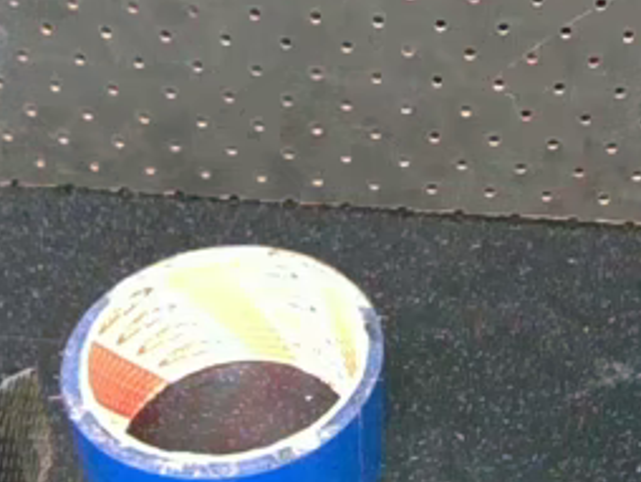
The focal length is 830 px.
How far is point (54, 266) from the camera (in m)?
0.341
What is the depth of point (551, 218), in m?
0.378
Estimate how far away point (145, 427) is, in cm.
27.2
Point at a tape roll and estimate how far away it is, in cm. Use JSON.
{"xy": [230, 321], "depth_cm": 28.9}
